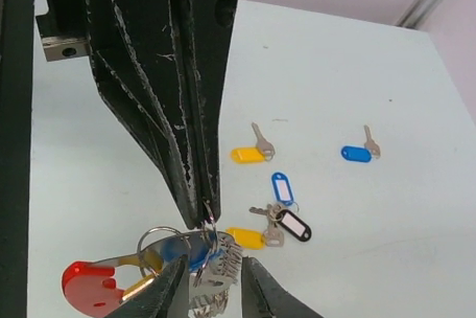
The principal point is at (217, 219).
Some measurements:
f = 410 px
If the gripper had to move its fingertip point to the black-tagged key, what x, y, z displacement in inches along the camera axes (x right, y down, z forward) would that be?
(3.4, -0.5, 13.0)
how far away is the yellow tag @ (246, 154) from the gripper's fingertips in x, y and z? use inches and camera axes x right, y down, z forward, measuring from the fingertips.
(1.5, -3.8, 14.2)
